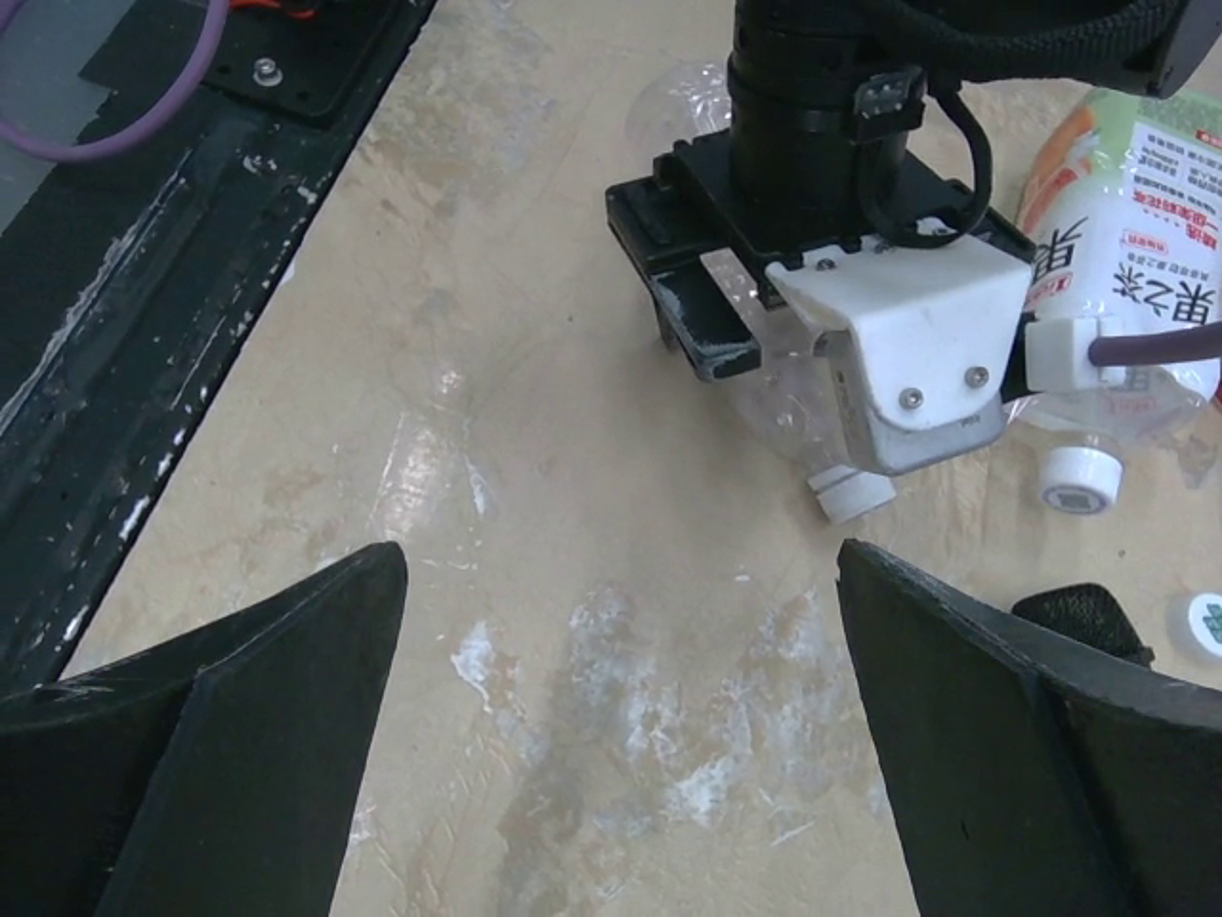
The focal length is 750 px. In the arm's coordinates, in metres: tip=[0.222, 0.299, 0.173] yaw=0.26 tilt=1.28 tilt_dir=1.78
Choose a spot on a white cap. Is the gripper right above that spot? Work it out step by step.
White cap: pixel (1079, 478)
Spot straight below the gripper: (558, 670)
Gap right in the image ≈ 0.207 m
Gap up in the image ≈ 0.072 m
Image right, in the arm's axes = (cos(yaw), sin(yaw)) = (cos(0.26), sin(0.26)) = (0.966, 0.257)
Image up, in the arm's axes = (-sin(yaw), cos(yaw)) = (-0.257, 0.966)
Move = gap right × image right + gap up × image up = 0.207 × (0.966, 0.257) + 0.072 × (-0.257, 0.966) = (0.181, 0.123) m
New position = tip + move = (0.222, 0.299) + (0.181, 0.123) = (0.403, 0.422) m
Distance to move = √(0.181² + 0.123²) = 0.219 m
Lined up (within 0.02 m)? 0.219 ≥ 0.02, so no
